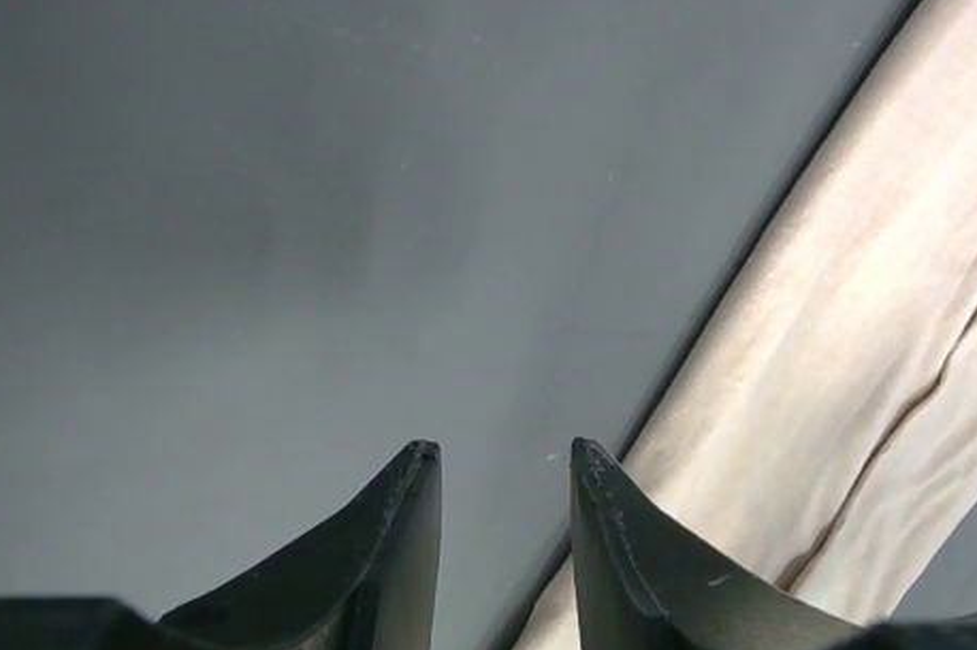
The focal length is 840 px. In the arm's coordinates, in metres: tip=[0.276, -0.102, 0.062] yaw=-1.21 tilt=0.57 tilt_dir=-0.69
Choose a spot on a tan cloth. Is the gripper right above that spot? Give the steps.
Tan cloth: pixel (952, 256)
Where the gripper would land: (394, 328)
Error right in the picture ≈ 0.187 m
Error up in the picture ≈ -0.027 m, ignoring height (the point only appears above the landing spot because of the viewpoint)
Picture right, in the arm's axes = (cos(yaw), sin(yaw)) = (cos(-1.21), sin(-1.21)) = (0.353, -0.936)
Picture up, in the arm's axes = (-sin(yaw), cos(yaw)) = (0.936, 0.353)
Move = error right × picture right + error up × picture up = 0.187 × (0.353, -0.936) + (-0.027) × (0.936, 0.353) = (0.041, -0.185) m
Target = tip + move = (0.276, -0.102) + (0.041, -0.185) = (0.317, -0.287) m
Length of the move = √(0.041² + (-0.185)²) = 0.189 m
Lined up (within 0.02 m)? 0.189 ≥ 0.02, so no
